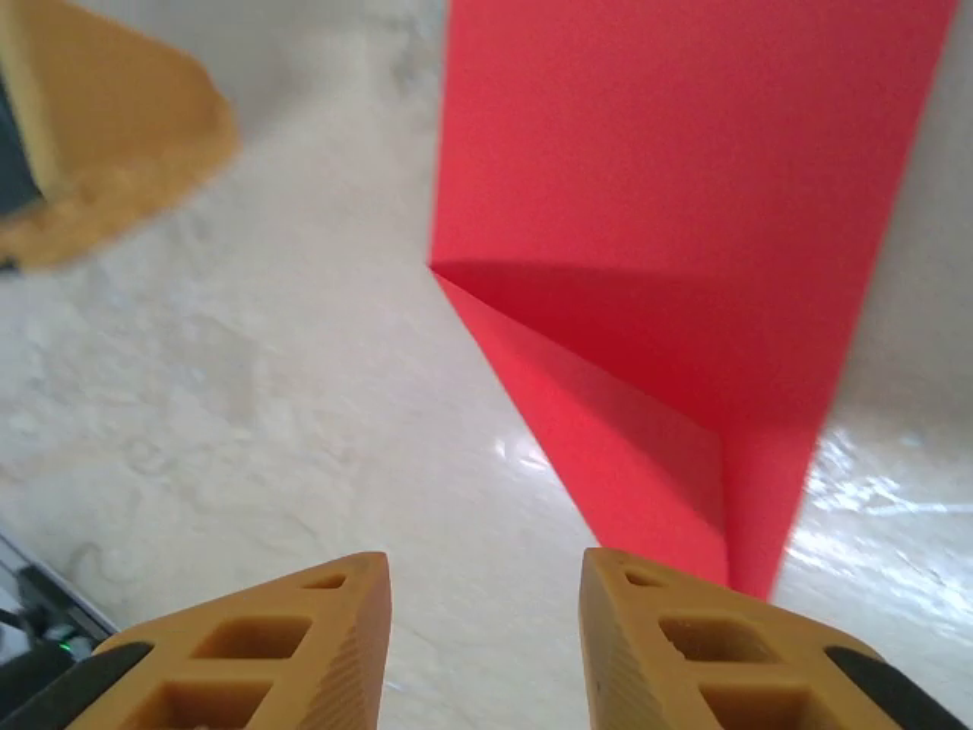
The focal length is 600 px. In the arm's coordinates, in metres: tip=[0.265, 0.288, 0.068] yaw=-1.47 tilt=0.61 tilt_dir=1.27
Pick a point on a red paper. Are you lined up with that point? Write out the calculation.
Red paper: pixel (671, 175)
Going straight down, the gripper lands at: (626, 453)
Gap right in the image ≈ 0.007 m
Gap up in the image ≈ 0.064 m
Image right, in the arm's axes = (cos(yaw), sin(yaw)) = (cos(-1.47), sin(-1.47)) = (0.101, -0.995)
Image up, in the arm's axes = (-sin(yaw), cos(yaw)) = (0.995, 0.101)
Move = gap right × image right + gap up × image up = 0.007 × (0.101, -0.995) + 0.064 × (0.995, 0.101) = (0.064, -0.001) m
Goal = tip + move = (0.265, 0.288) + (0.064, -0.001) = (0.329, 0.287) m
Distance to move = √(0.064² + (-0.001)²) = 0.064 m
Lined up (within 0.02 m)? 0.064 ≥ 0.02, so no
